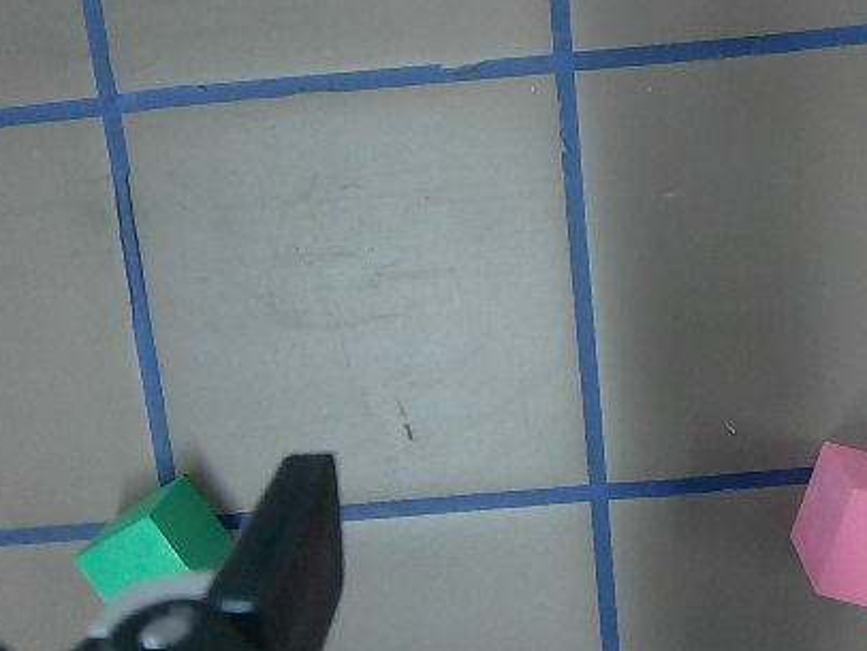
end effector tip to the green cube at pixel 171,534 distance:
17.2 in
